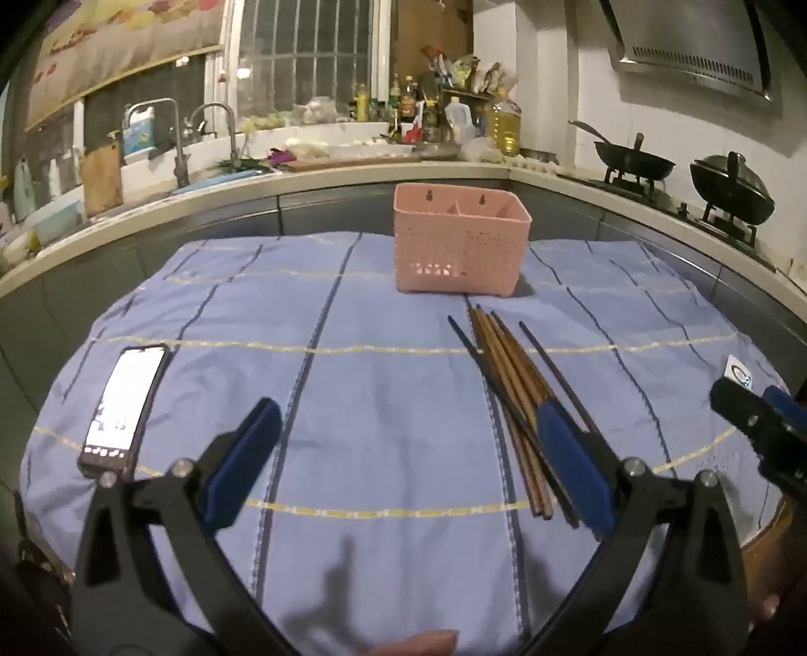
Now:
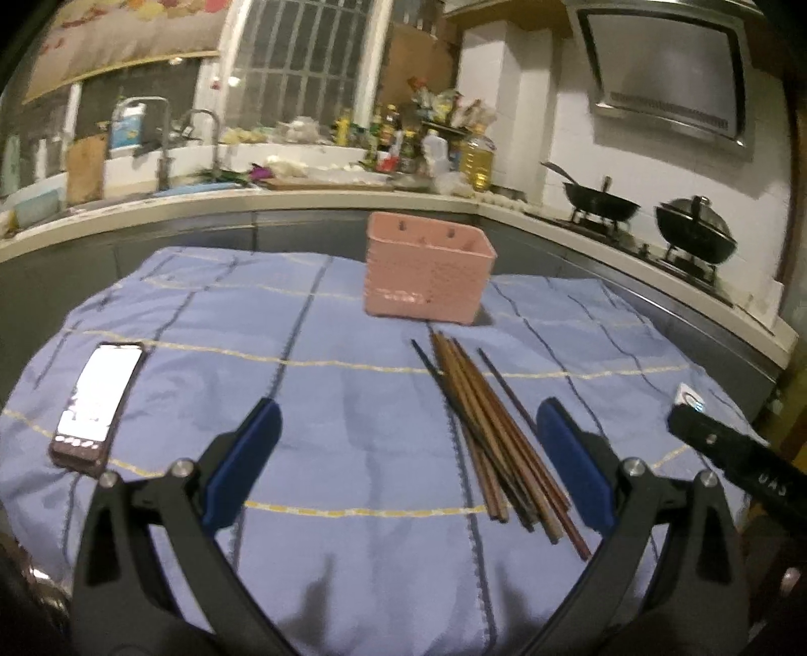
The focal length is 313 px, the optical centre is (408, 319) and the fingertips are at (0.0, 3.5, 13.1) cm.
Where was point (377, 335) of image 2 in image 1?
[411, 314]
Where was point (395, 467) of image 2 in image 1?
[430, 460]
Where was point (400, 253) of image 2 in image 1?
[429, 224]
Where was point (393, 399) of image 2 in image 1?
[428, 385]
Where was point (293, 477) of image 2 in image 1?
[319, 476]
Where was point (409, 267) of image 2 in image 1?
[440, 239]
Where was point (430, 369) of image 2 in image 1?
[469, 348]
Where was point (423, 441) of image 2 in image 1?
[461, 430]
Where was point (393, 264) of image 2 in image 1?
[423, 237]
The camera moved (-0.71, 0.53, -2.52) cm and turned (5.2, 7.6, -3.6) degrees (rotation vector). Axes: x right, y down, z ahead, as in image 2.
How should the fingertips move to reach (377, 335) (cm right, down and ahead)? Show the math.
Same point in image 1: (411, 314)
Lens distortion: small
With the camera's turn undone = (411, 314) rotated by (-5.2, -7.6, 3.6) degrees = (369, 341)
Shift in x = 369 − 377 = -8 px, too small to triangulate
Estimated depth ≈ 36.8 cm
Right of the camera = (x − centre x) × depth ÷ focal length = (377 − 408) × 36.8 ÷ 313 = -3.6 cm
Down from the camera = (y − centre y) × depth ÷ focal length = (335 − 319) × 36.8 ÷ 313 = 1.9 cm
Offset = (right, down, depth) − fingertips = (-3.6, 1.9, 36.8) − (0.0, 3.5, 13.1) = (-3.6, -1.6, 23.7) cm
Between the fingers? no
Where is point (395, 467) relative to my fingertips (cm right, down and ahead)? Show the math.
Same point in image 1: (430, 460)
Lens distortion: small
With the camera's turn undone = (430, 460) rotated by (-5.2, -7.6, 3.6) degrees = (378, 496)
Shift in y = 496 − 467 = 29 px
Pixels from centre = 496 − 319 = 177 px
Depth = (focal length × move down − pixels from centre × move ahead) ÷ shift = (313 × 0.53 − 177 × (-2.52)) ÷ 29 = (165.89 − (-446.04)) ÷ 29 = 611.93 ÷ 29 = 21.1 cm
Right of the camera ≈ -1.0 cm
Down from the camera ≈ 10.8 cm
Offset = (right, down, depth) − fingertips = (-1.0, 10.8, 21.1) − (0.0, 3.5, 13.1) = (-1.0, 7.3, 8.0) cm
Between the fingers? no
